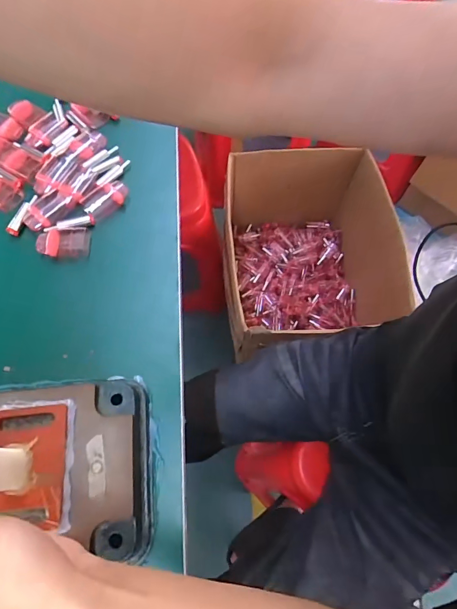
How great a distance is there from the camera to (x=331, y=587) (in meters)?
0.42

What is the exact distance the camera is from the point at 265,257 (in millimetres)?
1161

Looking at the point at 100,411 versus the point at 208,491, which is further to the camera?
the point at 208,491

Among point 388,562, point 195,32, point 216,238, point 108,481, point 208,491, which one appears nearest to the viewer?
point 195,32

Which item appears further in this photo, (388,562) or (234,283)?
(234,283)

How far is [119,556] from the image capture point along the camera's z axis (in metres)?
0.31

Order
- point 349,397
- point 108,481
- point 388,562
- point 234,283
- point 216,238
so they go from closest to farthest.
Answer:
point 108,481, point 388,562, point 349,397, point 234,283, point 216,238

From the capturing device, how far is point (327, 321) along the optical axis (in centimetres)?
109.0

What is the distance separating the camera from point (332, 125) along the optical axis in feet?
0.61

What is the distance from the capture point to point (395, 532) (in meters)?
0.45

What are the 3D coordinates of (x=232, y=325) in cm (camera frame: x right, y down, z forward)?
(0.9, 4.7, 82.9)

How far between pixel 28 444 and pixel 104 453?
0.212 ft

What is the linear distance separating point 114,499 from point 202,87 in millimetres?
317

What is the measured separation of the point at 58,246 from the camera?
440mm

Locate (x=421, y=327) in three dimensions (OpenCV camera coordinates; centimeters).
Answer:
(21.7, 2.6, 41.3)

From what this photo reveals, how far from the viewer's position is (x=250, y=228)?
1229 mm

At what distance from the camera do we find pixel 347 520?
46.8cm

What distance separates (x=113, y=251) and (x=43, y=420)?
268mm

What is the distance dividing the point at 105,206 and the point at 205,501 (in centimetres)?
85.6

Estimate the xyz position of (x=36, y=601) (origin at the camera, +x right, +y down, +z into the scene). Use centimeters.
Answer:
(-10.5, 16.3, 20.1)

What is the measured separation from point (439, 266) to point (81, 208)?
1.07 meters

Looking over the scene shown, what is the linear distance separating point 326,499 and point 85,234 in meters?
0.48

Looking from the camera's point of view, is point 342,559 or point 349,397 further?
point 349,397
